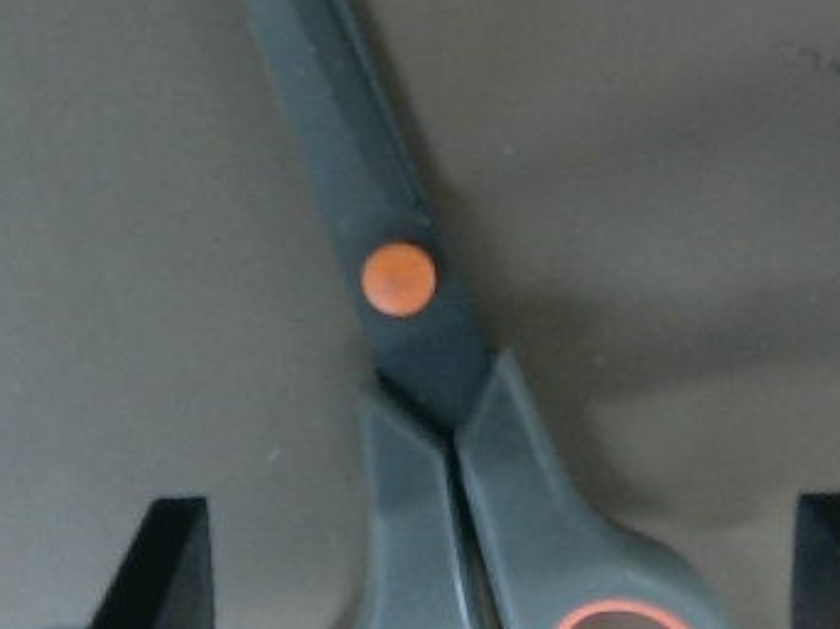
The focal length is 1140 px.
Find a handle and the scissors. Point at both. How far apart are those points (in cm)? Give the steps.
Handle: pixel (563, 568), depth ≈ 16.6 cm
Scissors: pixel (470, 490), depth ≈ 16.7 cm
Offset in the image plane ≈ 1.8 cm
Depth offset = 16.7 - 16.6 = 0.1 cm
Straight-line distance = √(offset in the image plane² + depth offset²) = √(1.8² + 0.1²) = 1.8 cm
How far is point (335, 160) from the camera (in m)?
0.16
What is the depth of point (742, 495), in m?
0.17
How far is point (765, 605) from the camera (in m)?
0.18
